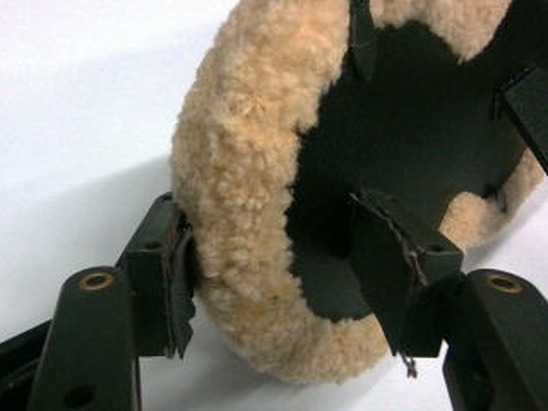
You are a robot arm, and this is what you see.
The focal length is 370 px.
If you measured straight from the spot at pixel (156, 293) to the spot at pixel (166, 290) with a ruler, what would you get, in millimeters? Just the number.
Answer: 2
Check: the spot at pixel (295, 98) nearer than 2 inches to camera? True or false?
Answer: false
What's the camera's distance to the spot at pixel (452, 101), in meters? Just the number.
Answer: 0.122
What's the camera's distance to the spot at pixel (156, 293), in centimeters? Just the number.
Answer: 7.2
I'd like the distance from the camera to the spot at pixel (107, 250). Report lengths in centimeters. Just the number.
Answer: 14.4
